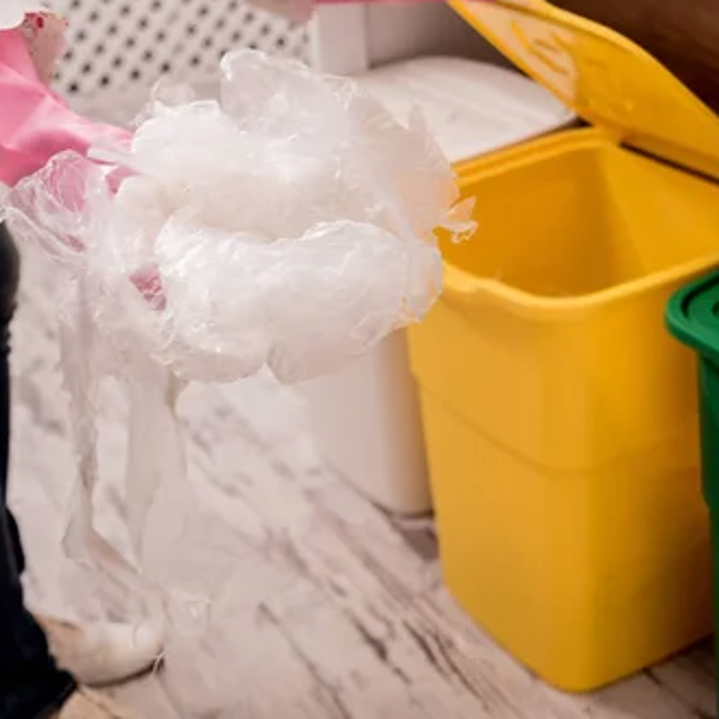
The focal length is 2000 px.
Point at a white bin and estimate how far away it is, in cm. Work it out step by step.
Location: (381, 376)
Opposite edges: (359, 490), (477, 66)
Apparent size = sqrt((477 - 359)**2 + (490 - 66)**2) = 440 px
True size ~ 44.2 cm
Distance from the camera = focal length * true size / apparent size = 2000 * 44.2 / 440 = 200.9 cm
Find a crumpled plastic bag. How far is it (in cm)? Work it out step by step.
Location: (226, 278)
Opposite edges: (68, 549), (348, 81)
Apparent size = sqrt((348 - 68)**2 + (549 - 81)**2) = 545 px
True size ~ 35.3 cm
Distance from the camera = focal length * true size / apparent size = 2000 * 35.3 / 545 = 129.5 cm
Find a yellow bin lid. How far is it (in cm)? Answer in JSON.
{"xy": [623, 92], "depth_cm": 176.9}
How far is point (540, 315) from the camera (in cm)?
161.3
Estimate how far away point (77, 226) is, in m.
1.298
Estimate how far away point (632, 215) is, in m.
1.899
